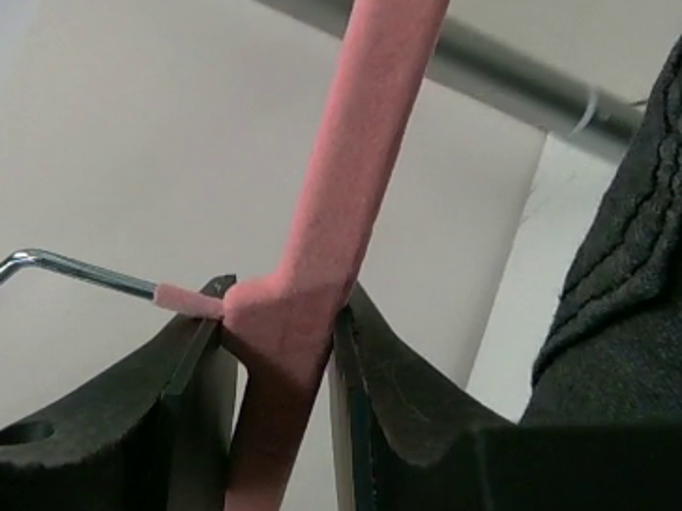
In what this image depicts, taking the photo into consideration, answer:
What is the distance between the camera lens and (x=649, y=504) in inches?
1.30

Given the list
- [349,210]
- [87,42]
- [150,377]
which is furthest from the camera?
[87,42]

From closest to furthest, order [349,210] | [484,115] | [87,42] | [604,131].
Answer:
[349,210] → [604,131] → [87,42] → [484,115]

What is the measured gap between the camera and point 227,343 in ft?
0.34

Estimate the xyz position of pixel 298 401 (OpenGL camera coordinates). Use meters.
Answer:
(-0.005, -0.016, -0.084)

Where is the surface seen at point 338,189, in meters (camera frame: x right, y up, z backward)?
(-0.001, 0.010, -0.112)

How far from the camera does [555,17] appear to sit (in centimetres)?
62.5

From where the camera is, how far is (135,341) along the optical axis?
0.78 m

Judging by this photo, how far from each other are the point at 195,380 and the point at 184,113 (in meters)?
0.69

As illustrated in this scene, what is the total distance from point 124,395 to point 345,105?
0.165ft

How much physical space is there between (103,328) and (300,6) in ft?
2.02

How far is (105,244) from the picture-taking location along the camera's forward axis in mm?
754

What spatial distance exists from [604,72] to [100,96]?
491mm

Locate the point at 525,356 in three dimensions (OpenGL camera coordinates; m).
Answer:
(0.182, -0.099, -0.754)

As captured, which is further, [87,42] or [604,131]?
[87,42]

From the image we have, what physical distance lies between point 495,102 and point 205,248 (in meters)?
0.57

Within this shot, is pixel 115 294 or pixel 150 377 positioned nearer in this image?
pixel 150 377

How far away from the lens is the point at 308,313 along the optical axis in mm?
119

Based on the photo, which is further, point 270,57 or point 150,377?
point 270,57

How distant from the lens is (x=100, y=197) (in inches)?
29.31

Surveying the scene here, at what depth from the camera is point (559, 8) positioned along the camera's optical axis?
2.048 ft

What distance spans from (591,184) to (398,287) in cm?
23.4

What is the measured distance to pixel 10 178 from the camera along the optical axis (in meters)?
0.72
